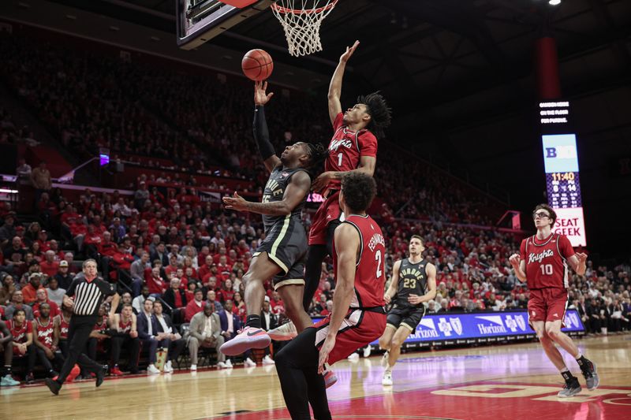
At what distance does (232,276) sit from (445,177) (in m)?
19.7

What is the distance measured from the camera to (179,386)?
8.79 meters

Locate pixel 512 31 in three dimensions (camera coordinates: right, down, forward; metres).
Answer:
(8.36, -7.57, 26.27)

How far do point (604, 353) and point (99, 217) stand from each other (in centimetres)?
1169

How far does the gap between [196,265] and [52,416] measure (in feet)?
27.6

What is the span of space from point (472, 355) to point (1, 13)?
20469mm

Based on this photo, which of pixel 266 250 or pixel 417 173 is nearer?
pixel 266 250

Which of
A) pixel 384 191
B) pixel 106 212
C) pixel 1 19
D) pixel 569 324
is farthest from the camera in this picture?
pixel 384 191

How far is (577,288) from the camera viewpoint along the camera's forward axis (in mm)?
22453

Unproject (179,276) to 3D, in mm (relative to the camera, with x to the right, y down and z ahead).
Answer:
(-2955, 1456, 13438)

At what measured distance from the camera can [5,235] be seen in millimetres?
13055

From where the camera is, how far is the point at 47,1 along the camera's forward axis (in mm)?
22734

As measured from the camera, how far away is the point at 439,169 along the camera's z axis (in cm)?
3209

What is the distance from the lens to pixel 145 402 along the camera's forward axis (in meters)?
7.05

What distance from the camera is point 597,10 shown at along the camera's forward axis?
79.8 feet

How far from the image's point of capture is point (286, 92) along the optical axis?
30531 millimetres

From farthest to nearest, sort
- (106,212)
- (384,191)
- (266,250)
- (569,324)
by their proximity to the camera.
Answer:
(384,191)
(569,324)
(106,212)
(266,250)

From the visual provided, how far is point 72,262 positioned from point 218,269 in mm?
3223

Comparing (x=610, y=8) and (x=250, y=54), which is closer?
(x=250, y=54)

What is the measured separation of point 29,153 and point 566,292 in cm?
1583

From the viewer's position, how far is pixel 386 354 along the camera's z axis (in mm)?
8430

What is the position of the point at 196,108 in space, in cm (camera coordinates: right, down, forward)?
(-493, -420, 2552)

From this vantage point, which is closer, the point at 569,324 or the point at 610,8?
the point at 569,324
